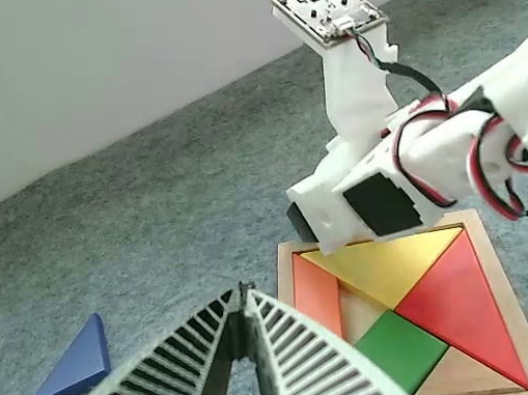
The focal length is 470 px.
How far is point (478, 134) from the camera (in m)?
0.15
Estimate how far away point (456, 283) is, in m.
0.24
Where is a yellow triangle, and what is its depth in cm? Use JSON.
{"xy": [381, 272], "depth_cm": 26.1}
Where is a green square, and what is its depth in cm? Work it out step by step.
Location: (399, 347)
Endpoints: (372, 327), (430, 371)
Apparent span = sqrt((430 - 372)^2 + (371 - 327)^2) = 73 px
Actual span: about 3.4 cm
Distance = focal length * actual span / apparent span = 470 * 3.4 / 73 = 21.9 cm
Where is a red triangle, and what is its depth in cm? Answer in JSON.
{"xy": [450, 303], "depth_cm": 23.7}
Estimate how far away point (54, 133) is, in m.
0.44
